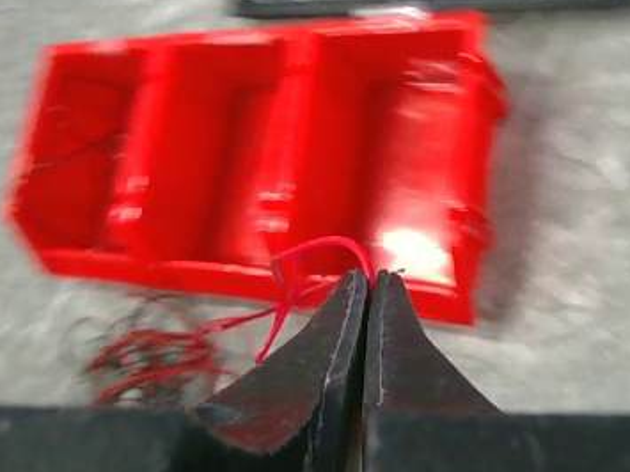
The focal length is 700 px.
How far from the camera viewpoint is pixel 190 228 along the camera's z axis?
1.766ft

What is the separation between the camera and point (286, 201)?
0.432 metres

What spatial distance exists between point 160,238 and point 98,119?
157 mm

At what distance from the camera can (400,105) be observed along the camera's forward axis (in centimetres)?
49.4

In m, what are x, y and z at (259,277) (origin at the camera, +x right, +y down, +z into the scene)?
(-0.035, 0.027, 0.469)

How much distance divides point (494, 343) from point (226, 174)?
0.251 metres

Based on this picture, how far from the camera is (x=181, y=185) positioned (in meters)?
0.527

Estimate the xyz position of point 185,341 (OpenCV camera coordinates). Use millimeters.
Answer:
(-96, 79, 544)

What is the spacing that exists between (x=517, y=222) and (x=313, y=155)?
13.8 cm

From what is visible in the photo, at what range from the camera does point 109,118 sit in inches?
24.33

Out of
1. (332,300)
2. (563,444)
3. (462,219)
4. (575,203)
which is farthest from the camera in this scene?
(575,203)

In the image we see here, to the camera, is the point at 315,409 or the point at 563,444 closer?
the point at 563,444

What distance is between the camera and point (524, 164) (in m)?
0.442

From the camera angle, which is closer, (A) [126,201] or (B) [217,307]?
(A) [126,201]

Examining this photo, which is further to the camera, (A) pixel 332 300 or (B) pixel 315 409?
(A) pixel 332 300

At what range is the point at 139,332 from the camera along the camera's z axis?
1.862ft

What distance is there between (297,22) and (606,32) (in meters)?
0.241

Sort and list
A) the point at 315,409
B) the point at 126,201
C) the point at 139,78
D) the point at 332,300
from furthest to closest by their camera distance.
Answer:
the point at 139,78 → the point at 126,201 → the point at 332,300 → the point at 315,409

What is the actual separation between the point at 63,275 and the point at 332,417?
1.786 feet

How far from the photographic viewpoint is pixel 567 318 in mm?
410

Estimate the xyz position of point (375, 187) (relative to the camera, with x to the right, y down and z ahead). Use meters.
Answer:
(0.043, -0.035, 0.491)

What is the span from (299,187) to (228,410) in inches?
14.31

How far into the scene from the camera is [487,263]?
0.441 meters
